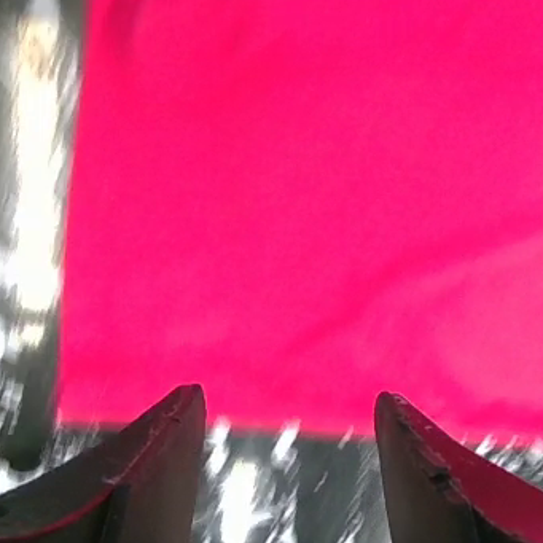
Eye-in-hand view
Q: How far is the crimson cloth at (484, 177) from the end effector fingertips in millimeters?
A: 155
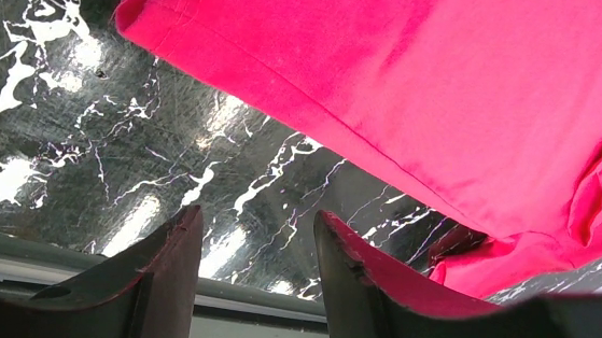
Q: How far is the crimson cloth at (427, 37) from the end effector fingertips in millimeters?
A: 135
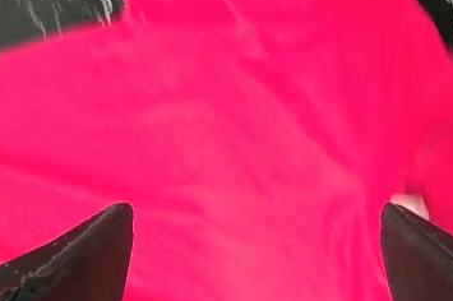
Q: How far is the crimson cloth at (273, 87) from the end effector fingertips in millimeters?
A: 234
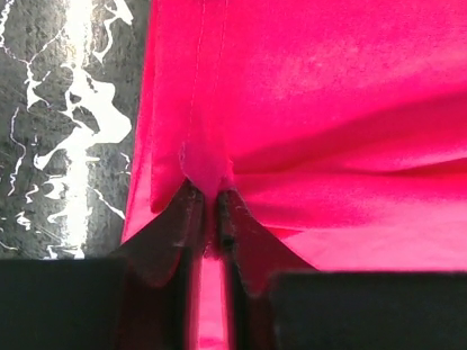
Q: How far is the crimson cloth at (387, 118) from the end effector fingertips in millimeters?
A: 74
